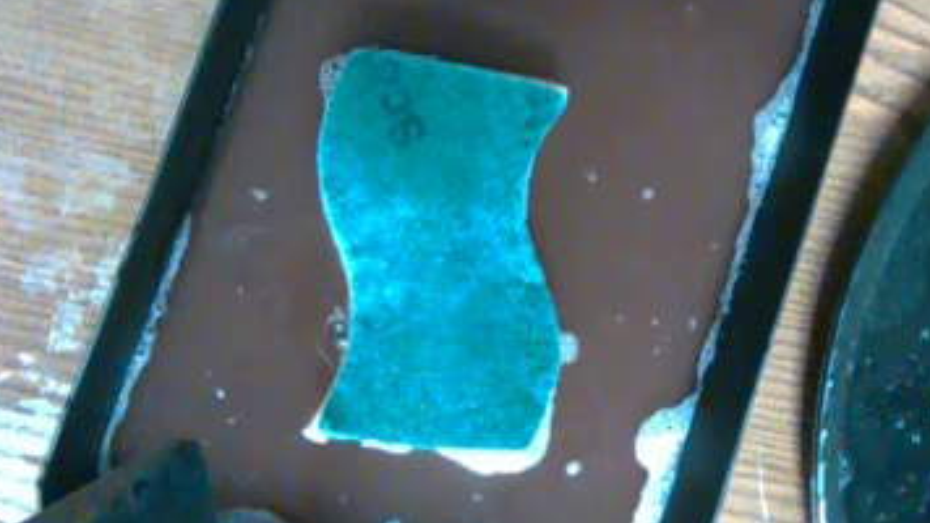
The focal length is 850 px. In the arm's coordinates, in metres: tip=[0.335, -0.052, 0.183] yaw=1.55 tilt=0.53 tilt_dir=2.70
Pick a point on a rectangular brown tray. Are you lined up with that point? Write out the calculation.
Rectangular brown tray: at (594, 32)
Going straight down, the gripper lands at: (440, 314)
Gap right in the picture ≈ 0.051 m
Gap up in the picture ≈ 0.092 m
Picture right, in the arm's axes = (cos(yaw), sin(yaw)) = (cos(1.55), sin(1.55)) = (0.021, 1.000)
Picture up, in the arm's axes = (-sin(yaw), cos(yaw)) = (-1.000, 0.021)
Move = gap right · picture right + gap up · picture up = 0.051 · (0.021, 1.000) + 0.092 · (-1.000, 0.021) = (-0.091, 0.053) m
Target = tip + move = (0.335, -0.052) + (-0.091, 0.053) = (0.244, 0.001) m
Distance to move = √((-0.091)² + 0.053²) = 0.105 m
Lined up (within 0.02 m)? 0.105 ≥ 0.02, so no
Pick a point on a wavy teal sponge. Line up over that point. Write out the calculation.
Wavy teal sponge: at (440, 252)
Going straight down, the gripper lands at: (440, 314)
Gap right in the picture ≈ -0.001 m
Gap up in the picture ≈ 0.019 m
Picture right, in the arm's axes = (cos(yaw), sin(yaw)) = (cos(1.55), sin(1.55)) = (0.021, 1.000)
Picture up, in the arm's axes = (-sin(yaw), cos(yaw)) = (-1.000, 0.021)
Move = gap right · picture right + gap up · picture up = -0.001 · (0.021, 1.000) + 0.019 · (-1.000, 0.021) = (-0.019, -0.001) m
Target = tip + move = (0.335, -0.052) + (-0.019, -0.001) = (0.316, -0.053) m
Distance to move = √((-0.019)² + (-0.001)²) = 0.019 m
Lined up to begin with (within 0.02 m)? 0.019 < 0.02, so yes
